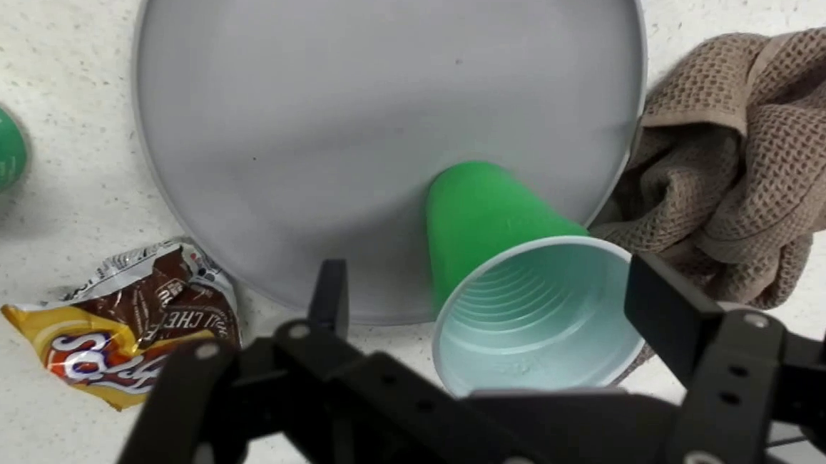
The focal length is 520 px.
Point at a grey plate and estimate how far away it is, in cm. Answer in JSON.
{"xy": [336, 79], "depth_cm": 27.4}
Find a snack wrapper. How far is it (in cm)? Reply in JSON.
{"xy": [155, 301], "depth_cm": 28.5}
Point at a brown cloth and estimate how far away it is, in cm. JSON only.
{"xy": [725, 197], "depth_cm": 26.4}
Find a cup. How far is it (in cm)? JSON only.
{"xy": [536, 332], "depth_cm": 25.3}
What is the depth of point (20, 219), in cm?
29.7
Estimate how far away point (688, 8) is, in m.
0.276
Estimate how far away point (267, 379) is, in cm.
10.5
